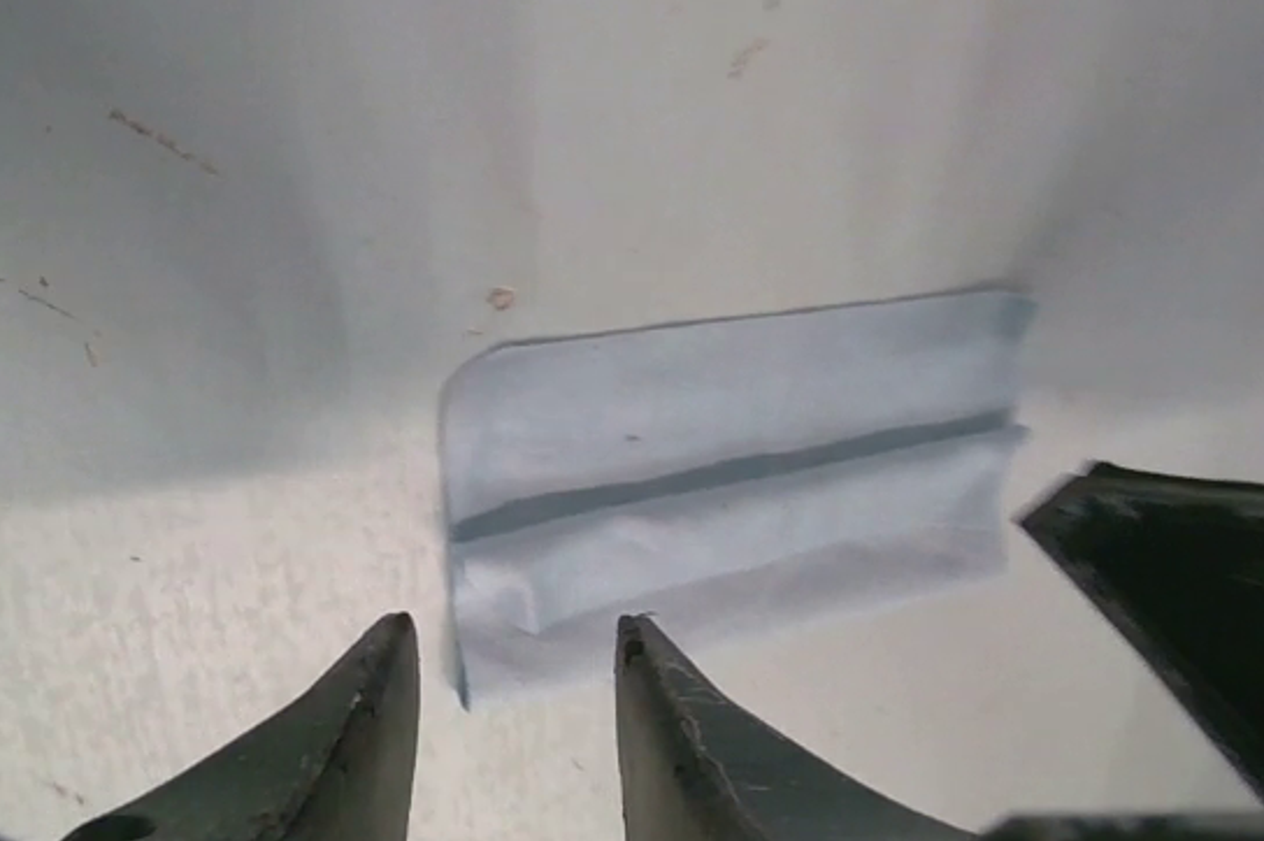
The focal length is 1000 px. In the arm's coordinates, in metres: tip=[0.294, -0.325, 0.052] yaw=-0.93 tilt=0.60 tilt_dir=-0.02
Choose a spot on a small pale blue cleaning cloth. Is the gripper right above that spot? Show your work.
Small pale blue cleaning cloth: at (728, 475)
Spot straight below the gripper: (431, 535)
Offset right in the image ≈ 0.064 m
Offset up in the image ≈ 0.002 m
Image right, in the arm's axes = (cos(yaw), sin(yaw)) = (cos(-0.93), sin(-0.93)) = (0.598, -0.802)
Image up, in the arm's axes = (-sin(yaw), cos(yaw)) = (0.802, 0.598)
Move = offset right * image right + offset up * image up = 0.064 * (0.598, -0.802) + 0.002 * (0.802, 0.598) = (0.040, -0.050) m
New position = tip + move = (0.294, -0.325) + (0.040, -0.050) = (0.334, -0.375) m
Distance to move = sqrt(0.040^2 + (-0.050)^2) = 0.064 m
Lined up (within 0.02 m)? 0.064 >= 0.02, so no
